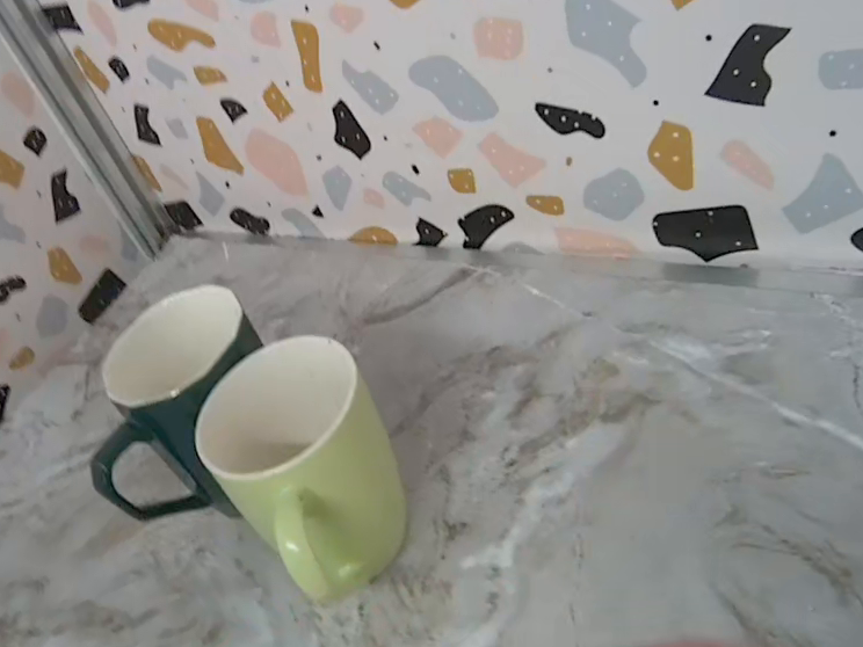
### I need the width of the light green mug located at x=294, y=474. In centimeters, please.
7.4 cm, roughly.

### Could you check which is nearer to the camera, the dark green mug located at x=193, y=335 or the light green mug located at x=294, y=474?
It's the light green mug.

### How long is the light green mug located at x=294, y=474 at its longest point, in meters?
0.120 m.

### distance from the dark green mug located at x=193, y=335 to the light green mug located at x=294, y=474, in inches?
Roughly 5.9 in.

